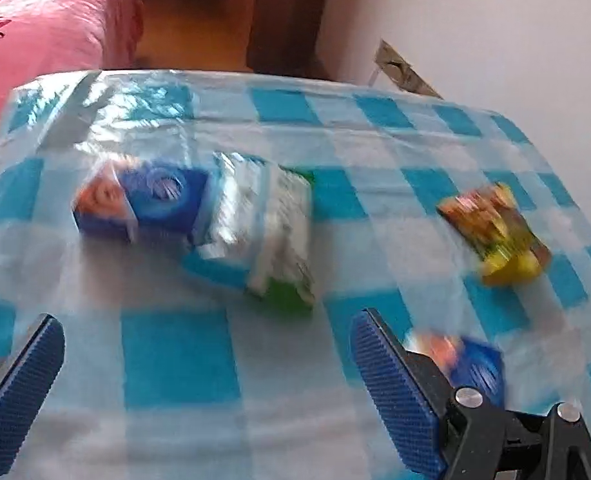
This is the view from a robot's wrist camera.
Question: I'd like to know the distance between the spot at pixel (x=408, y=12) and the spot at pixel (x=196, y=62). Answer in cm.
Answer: 91.3 centimeters.

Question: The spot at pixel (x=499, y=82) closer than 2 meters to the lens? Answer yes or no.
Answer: Yes.

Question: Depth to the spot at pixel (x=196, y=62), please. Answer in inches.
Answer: 58.6 inches.

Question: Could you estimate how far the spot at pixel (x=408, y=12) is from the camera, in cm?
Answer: 98.3 centimeters.

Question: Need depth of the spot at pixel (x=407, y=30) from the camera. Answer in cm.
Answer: 101.0 centimeters.

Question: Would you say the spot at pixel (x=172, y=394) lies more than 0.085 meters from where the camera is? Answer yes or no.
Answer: Yes.

